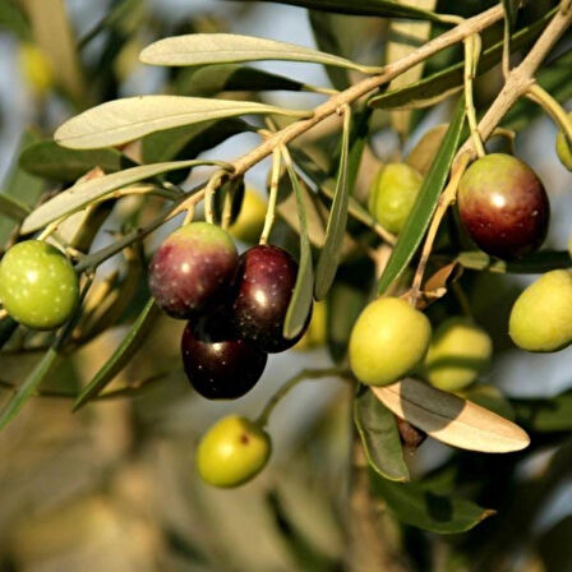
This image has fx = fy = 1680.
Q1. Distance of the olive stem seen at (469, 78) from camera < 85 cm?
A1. Yes

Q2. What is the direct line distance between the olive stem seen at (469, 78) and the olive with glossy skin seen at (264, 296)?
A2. 7 cm

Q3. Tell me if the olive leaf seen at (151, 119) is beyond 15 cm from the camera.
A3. Yes

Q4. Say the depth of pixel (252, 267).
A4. 33 cm

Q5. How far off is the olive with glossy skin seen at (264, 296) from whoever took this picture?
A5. 33 cm

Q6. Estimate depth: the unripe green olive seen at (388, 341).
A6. 34 cm

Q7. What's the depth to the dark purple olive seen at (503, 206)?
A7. 33 cm

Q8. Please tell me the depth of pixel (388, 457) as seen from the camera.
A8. 37 cm

